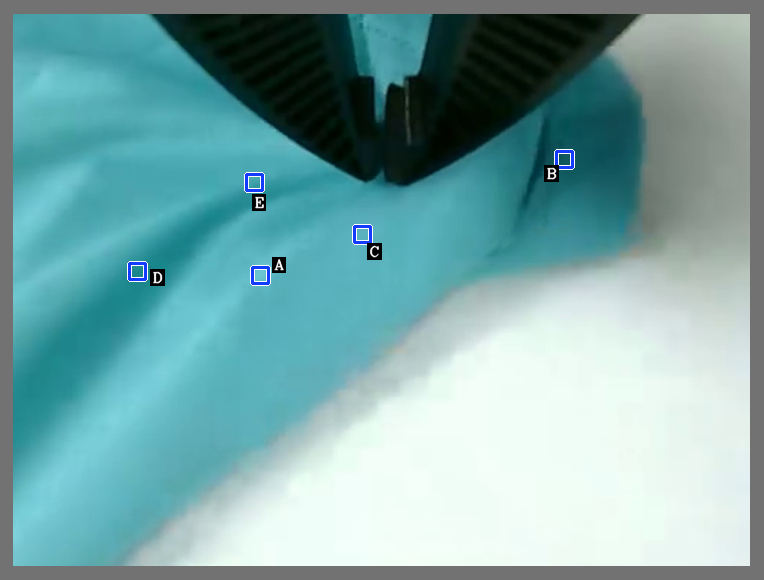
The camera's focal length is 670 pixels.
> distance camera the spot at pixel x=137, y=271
12.9 centimetres.
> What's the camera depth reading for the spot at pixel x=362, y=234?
12.5 centimetres.
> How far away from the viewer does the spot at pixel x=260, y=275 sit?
12.3 centimetres.
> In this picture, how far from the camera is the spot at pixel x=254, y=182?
13.5 centimetres.
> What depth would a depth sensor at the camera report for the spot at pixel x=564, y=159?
12.6 centimetres.
